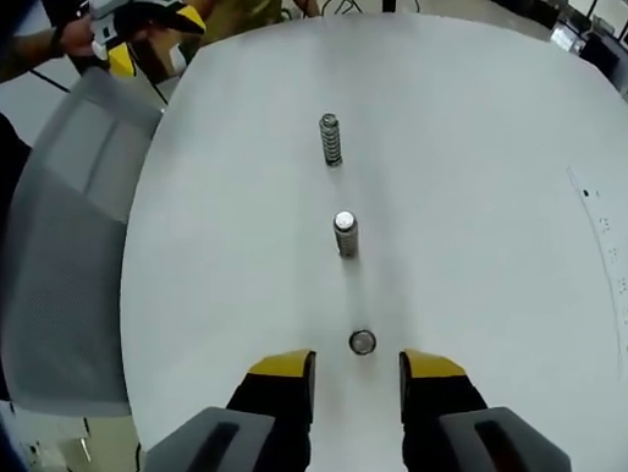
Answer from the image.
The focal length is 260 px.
Prompt: Give me the range from the camera to point (547, 360). Round it.
Response: 0.14 m

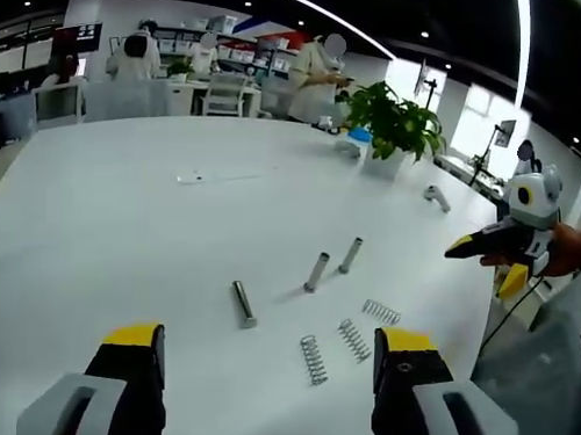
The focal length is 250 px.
Prompt: Give me the range from the camera to point (327, 174). Round it.
Response: 0.70 m

